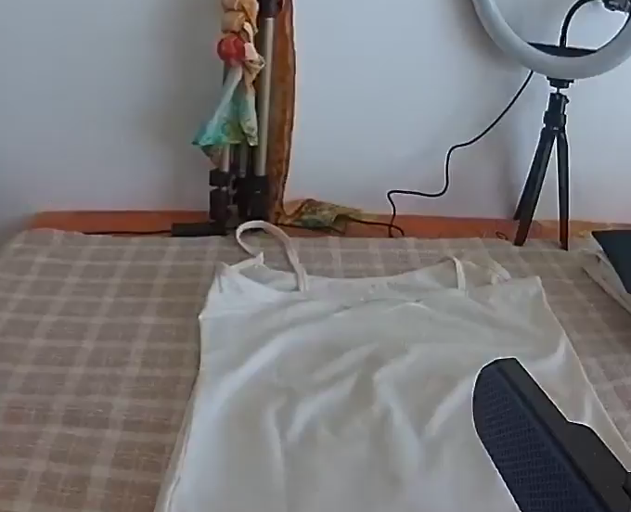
[request] am i right that the point at column 122, row 313 is further from camera than the point at column 568, row 23
Write 1 for yes and 0 for no.
[reply] 0
[request] At what distance from the camera does the point at column 337, row 352 appear?
[reply] about 465mm
[request] Tell me how far into the scene the point at column 209, row 3 sits, measured from the camera.
[reply] about 583mm
[request] What is the depth value of the point at column 249, row 188?
[reply] about 657mm
[request] If I'm looking through this camera, how far away is the point at column 396, row 108?
[reply] about 674mm
[request] If I'm looking through this camera, how far away is the point at column 331, row 209?
[reply] about 708mm
[request] I'm wondering how far the point at column 122, row 313 is from the point at column 568, row 23.
[reply] about 586mm
[request] Measure the straight-line distance from the point at column 249, row 188 to the point at column 209, row 3.
[reply] about 220mm
